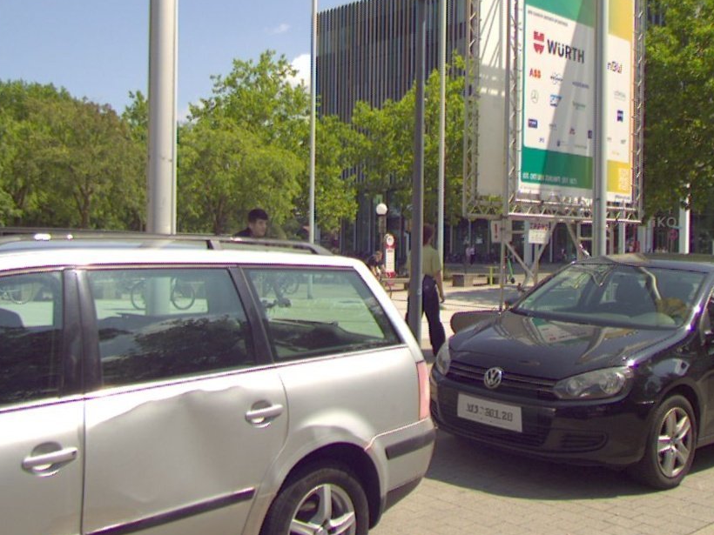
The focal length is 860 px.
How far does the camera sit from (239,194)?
30.1m

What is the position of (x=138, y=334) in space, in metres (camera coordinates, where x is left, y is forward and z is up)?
(1.07, 4.12, -0.31)

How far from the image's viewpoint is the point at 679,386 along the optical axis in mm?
5866

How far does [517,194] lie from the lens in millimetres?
11168

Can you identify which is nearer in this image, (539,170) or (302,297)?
(539,170)

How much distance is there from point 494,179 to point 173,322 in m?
8.38

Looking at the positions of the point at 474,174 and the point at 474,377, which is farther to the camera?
the point at 474,174

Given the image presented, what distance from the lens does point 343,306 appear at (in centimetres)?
2380

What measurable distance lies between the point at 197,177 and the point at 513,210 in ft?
70.4

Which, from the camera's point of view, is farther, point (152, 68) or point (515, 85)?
point (515, 85)

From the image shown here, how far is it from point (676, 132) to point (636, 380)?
25.9 meters

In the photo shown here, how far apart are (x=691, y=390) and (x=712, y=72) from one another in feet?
83.5

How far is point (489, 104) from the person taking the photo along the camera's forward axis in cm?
1168

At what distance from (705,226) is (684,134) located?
5270cm

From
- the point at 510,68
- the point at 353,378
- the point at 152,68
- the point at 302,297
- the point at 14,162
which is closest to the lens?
the point at 152,68

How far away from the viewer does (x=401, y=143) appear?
40.0 metres

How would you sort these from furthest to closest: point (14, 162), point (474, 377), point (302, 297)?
point (302, 297), point (14, 162), point (474, 377)

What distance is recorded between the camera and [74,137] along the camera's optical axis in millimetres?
28358

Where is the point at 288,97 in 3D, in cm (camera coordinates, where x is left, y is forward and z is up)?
(398, 4934, 940)

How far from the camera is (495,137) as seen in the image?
11747mm

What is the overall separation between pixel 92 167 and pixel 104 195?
3.01 ft

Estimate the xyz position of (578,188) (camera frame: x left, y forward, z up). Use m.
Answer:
(-2.99, 12.09, 1.05)

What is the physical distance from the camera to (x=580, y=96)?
1210 cm
